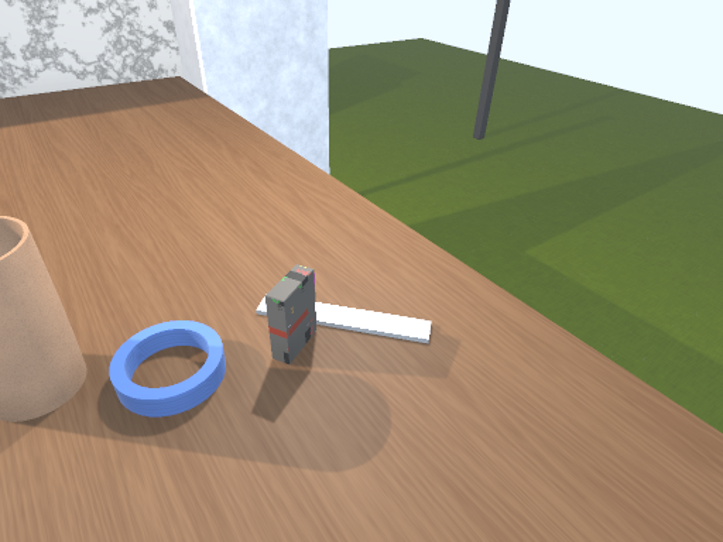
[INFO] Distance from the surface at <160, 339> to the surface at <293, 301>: 15.1cm
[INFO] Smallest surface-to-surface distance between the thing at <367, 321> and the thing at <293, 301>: 0.5cm
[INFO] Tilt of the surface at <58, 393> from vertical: 3 degrees
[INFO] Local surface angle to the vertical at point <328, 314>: 89 degrees
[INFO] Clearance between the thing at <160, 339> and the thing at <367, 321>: 6.1cm
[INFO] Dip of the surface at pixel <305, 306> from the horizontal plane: 90 degrees
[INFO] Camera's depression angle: 36 degrees
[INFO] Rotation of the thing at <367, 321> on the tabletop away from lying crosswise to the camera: 12 degrees
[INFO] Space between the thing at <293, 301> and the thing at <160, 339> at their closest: 4.6cm
